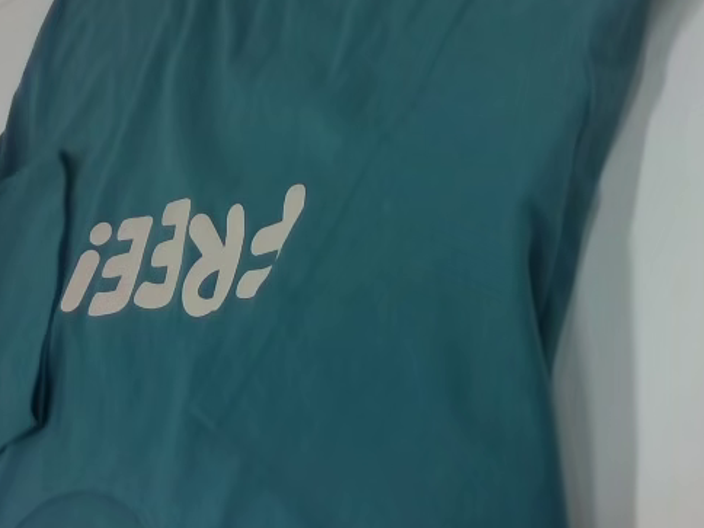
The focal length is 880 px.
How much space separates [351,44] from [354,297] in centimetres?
12.8

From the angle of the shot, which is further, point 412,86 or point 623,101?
point 412,86

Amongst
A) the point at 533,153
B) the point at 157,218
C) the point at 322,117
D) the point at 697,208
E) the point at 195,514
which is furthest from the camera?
the point at 157,218

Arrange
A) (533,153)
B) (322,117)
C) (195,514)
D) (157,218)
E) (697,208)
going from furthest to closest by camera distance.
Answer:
(157,218)
(322,117)
(195,514)
(533,153)
(697,208)

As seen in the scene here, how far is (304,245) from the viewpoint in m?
0.35

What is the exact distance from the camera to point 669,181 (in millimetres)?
259

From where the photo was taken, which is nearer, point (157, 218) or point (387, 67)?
point (387, 67)

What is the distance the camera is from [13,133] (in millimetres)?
598

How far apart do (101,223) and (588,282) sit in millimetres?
298

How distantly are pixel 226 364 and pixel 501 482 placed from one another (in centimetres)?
14.4

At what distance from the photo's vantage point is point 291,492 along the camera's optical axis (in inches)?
11.68

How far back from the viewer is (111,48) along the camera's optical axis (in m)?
0.56

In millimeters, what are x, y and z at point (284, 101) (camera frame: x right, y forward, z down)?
(-31, 404, -74)

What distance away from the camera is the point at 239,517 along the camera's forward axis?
1.016ft

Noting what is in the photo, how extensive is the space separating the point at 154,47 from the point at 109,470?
0.846 feet

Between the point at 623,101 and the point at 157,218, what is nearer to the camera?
the point at 623,101

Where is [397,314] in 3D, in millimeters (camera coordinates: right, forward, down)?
(15, 297, 17)

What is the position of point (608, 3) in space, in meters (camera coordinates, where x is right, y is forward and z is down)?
(0.082, 0.291, -0.083)

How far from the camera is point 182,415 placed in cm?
35.8

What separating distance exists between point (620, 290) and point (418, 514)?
87 millimetres

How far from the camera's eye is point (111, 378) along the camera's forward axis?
40.9 cm

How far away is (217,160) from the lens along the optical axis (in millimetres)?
422

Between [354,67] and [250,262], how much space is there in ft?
0.31
